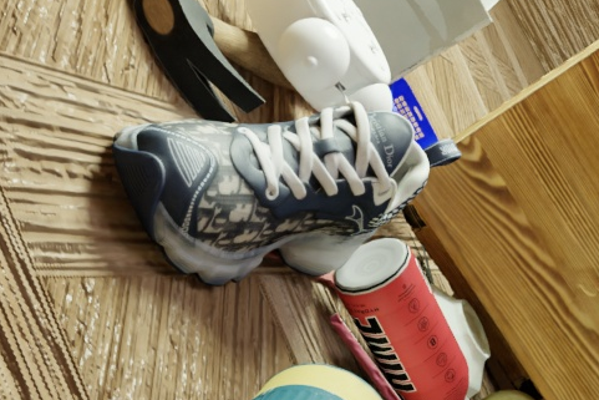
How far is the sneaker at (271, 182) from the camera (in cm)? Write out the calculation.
Edges: (125, 193), (429, 162)
Physical size across the view ≈ 18.8 cm
Size in pixels = √((429 - 125)² + (193 - 162)²) = 306 px
Focal length ≈ 1140 px
Depth = focal length × physical size / size in pixels = 1140 × 18.8 / 306 = 70.0 cm
